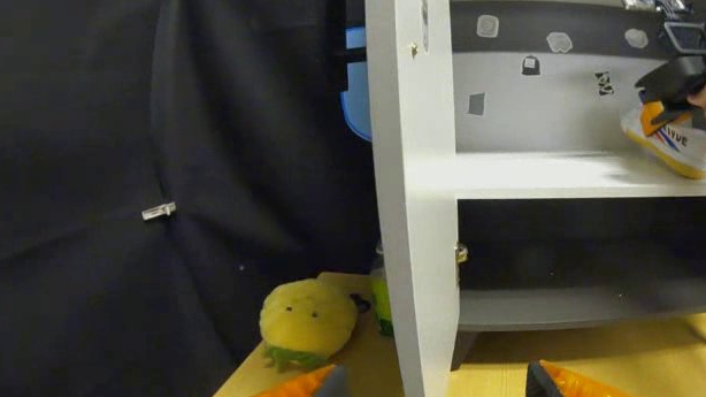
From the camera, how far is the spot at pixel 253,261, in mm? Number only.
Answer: 959
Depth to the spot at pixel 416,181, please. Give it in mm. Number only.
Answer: 196
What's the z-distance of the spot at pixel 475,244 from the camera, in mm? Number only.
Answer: 641
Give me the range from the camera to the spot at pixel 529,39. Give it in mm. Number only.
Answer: 552
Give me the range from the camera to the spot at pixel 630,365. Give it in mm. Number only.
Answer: 379
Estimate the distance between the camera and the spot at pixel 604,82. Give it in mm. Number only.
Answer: 528
